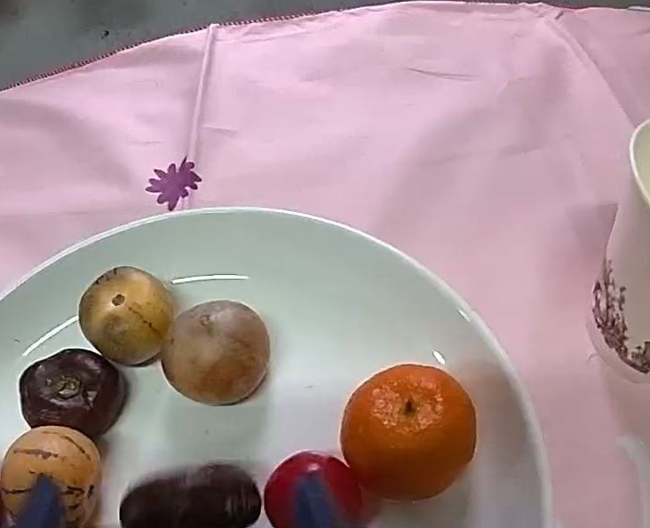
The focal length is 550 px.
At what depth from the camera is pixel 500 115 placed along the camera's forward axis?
28.6 cm

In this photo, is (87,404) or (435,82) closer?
(87,404)

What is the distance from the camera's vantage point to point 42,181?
299mm

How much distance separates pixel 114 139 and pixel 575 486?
0.300m

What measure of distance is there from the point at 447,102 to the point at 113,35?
0.700 meters

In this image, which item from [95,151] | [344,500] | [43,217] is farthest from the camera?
[95,151]

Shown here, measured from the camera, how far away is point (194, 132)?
30.0 cm

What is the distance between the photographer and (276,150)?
0.940ft

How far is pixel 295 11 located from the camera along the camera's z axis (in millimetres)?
814

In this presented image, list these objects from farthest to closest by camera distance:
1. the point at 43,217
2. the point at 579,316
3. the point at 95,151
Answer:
the point at 95,151, the point at 43,217, the point at 579,316

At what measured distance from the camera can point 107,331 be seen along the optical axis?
0.661 ft

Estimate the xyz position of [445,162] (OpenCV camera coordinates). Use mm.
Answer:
(62, -51, 270)

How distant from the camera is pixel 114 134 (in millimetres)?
312

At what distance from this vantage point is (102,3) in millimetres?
748

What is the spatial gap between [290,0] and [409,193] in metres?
0.664

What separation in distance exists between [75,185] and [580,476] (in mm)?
293

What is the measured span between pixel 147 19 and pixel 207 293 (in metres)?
0.728

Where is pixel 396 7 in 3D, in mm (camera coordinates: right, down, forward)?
(60, -184, 363)

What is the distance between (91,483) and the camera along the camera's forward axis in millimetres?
161

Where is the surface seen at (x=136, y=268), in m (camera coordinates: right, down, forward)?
(-0.079, 0.001, 0.221)

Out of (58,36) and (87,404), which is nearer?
(87,404)

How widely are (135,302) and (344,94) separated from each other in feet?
0.586

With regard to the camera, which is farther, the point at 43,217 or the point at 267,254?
the point at 43,217
